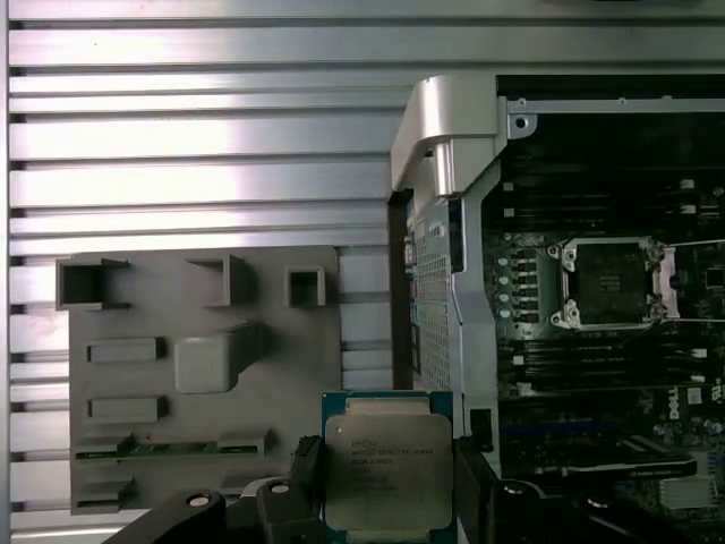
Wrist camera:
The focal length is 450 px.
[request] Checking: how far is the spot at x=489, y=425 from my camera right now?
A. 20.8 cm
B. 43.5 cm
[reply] A.
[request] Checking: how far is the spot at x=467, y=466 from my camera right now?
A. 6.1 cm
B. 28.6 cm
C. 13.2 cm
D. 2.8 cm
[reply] C.
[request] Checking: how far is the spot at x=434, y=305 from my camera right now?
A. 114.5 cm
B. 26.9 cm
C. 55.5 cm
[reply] B.
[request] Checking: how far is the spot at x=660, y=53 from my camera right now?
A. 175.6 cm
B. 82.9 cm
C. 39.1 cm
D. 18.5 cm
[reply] C.
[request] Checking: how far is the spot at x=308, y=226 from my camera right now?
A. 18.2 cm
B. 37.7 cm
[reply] B.
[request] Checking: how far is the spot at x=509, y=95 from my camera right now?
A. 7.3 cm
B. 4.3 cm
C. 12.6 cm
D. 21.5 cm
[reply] D.
